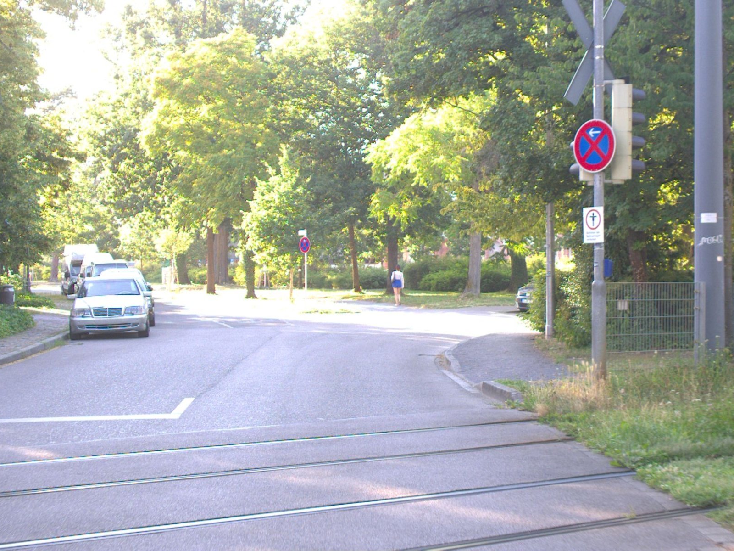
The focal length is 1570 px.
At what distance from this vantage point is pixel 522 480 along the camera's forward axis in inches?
431

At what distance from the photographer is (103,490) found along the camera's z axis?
10.5 meters

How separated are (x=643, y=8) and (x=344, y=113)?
56.5m

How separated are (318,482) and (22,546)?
2.78 metres

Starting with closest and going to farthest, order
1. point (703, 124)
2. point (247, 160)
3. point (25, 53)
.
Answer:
point (703, 124) < point (25, 53) < point (247, 160)

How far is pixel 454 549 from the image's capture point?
8377mm

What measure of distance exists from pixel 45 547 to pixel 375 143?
68.1 m

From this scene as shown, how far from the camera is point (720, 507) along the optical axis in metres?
9.63

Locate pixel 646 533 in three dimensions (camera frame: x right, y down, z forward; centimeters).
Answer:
(156, 143, 880)

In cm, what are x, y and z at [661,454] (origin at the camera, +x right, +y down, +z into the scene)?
(219, 132, 1172)

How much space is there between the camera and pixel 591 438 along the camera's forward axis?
13.2 metres

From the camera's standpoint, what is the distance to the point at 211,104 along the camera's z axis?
7571cm

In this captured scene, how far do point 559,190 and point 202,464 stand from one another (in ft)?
56.1

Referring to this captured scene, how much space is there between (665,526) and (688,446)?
2.99 meters

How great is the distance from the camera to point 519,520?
362 inches

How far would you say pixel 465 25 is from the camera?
24.8 m

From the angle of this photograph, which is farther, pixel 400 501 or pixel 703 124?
pixel 703 124

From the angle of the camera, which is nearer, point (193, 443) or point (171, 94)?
point (193, 443)

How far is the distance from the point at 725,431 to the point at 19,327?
22402 mm

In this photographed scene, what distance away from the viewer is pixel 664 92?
2079 cm

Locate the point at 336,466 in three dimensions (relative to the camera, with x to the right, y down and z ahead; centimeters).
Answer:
(-23, 143, 1187)

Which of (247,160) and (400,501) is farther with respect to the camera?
(247,160)

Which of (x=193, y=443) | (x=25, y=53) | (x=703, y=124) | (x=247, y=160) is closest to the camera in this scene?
(x=193, y=443)
